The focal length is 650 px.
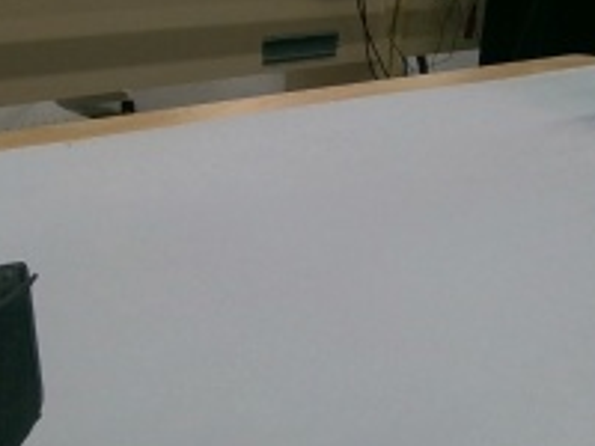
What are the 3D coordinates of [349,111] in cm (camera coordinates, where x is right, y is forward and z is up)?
(3.9, 49.3, 8.4)

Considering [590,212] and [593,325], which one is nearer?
[593,325]

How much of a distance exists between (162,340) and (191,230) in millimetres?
89

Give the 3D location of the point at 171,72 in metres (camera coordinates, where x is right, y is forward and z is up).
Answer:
(-0.302, 1.536, 0.356)

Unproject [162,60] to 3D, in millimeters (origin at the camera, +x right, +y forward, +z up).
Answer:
(-319, 1516, 379)

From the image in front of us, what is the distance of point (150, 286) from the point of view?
28.0 centimetres

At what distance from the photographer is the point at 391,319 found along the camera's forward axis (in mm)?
264

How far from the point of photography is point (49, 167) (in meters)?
0.39

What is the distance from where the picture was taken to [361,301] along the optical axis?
10.81 inches

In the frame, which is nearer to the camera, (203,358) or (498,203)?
(203,358)

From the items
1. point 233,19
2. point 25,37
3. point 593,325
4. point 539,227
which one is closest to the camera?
point 593,325

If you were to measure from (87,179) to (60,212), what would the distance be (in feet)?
0.13

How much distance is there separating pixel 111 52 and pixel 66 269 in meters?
1.27

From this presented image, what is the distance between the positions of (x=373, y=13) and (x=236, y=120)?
1352mm

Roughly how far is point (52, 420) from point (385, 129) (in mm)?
319

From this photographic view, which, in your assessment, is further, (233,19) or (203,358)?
(233,19)

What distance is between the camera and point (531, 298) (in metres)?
0.28

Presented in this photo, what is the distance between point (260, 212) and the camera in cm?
34.6

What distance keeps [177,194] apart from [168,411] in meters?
0.17

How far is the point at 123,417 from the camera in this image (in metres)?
0.21

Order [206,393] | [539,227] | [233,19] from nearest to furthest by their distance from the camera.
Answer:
[206,393]
[539,227]
[233,19]

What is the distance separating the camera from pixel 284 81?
5.536 feet

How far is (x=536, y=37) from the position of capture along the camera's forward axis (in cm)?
153.4
